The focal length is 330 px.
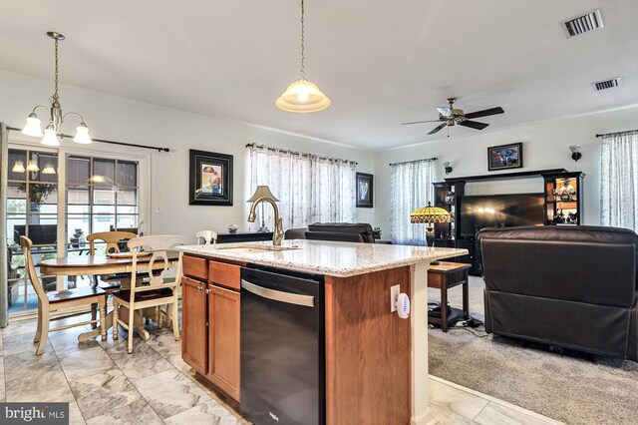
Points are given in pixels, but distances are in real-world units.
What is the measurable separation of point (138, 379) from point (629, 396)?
3191 millimetres

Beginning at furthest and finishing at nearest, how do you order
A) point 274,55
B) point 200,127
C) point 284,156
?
point 284,156
point 200,127
point 274,55

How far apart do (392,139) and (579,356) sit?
5131 mm

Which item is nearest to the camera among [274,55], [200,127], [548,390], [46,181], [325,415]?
[325,415]

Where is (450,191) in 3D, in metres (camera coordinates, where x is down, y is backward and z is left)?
(-0.43, -6.67, -2.64)

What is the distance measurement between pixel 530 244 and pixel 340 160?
495 centimetres

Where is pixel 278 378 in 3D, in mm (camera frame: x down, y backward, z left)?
(793, -1584, 193)

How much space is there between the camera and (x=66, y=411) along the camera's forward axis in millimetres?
1925

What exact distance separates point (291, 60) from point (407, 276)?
260 cm

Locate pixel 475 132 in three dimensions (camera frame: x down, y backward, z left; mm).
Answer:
(-1536, -6344, -2987)

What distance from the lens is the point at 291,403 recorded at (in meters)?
1.51

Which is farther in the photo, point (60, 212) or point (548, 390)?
point (60, 212)

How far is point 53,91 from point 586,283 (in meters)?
5.69

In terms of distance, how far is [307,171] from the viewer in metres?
6.62

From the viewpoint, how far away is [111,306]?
4160 millimetres

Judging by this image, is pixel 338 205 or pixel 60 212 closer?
pixel 60 212

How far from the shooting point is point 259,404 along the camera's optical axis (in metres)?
1.69

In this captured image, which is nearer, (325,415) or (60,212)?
(325,415)

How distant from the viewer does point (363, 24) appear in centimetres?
275

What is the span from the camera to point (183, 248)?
236 cm

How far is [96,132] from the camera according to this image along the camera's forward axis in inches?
165

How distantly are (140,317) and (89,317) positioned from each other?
109 cm

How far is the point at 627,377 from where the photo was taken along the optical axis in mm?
2291
